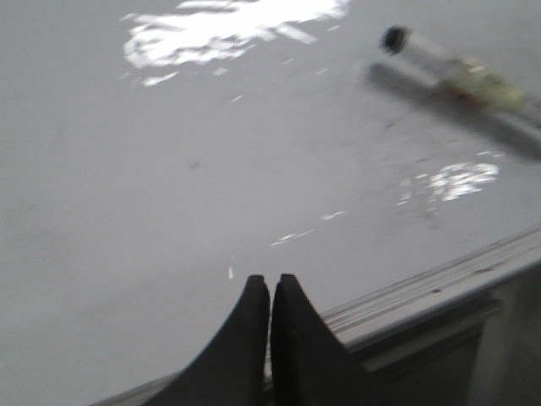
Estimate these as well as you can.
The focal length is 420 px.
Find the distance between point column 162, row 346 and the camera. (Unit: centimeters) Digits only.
19.3

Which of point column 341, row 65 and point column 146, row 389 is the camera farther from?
point column 341, row 65

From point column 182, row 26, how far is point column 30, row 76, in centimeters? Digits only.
7.7

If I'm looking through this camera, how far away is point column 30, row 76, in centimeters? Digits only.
19.9

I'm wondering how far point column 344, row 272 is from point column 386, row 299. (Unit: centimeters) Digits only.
2.6

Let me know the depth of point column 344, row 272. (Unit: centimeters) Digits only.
21.8

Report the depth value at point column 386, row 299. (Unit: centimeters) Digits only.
22.0

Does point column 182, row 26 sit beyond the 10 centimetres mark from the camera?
yep

